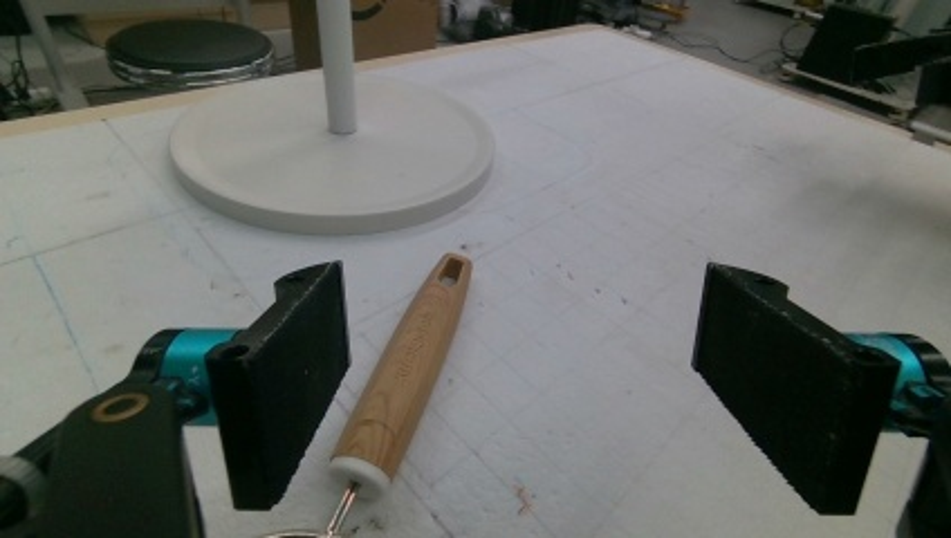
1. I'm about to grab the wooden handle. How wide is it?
0.8 inches
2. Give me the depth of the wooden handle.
6.3 inches
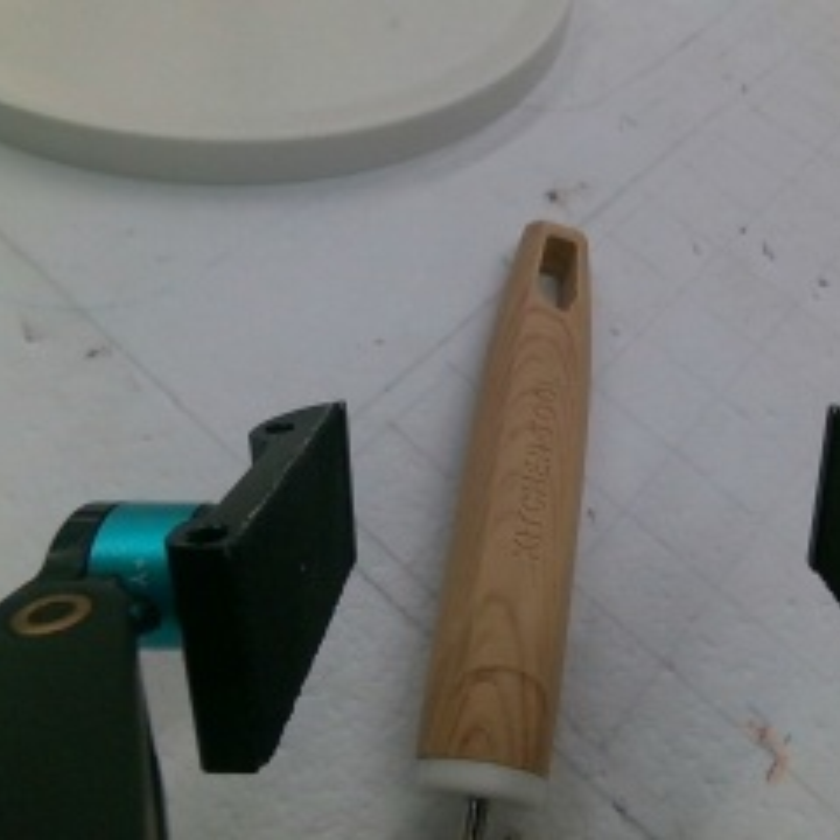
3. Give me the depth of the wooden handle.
5.0 inches
